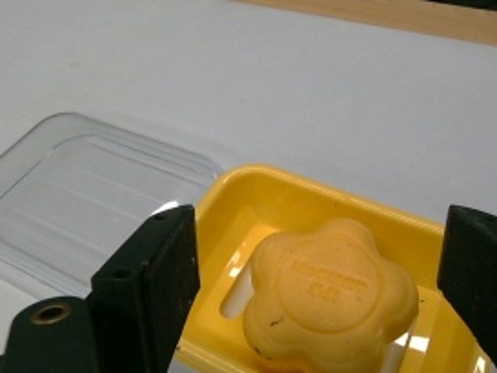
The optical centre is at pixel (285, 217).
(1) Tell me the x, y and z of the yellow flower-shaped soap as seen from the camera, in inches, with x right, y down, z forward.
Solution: 0.6, 1.1, 5.4
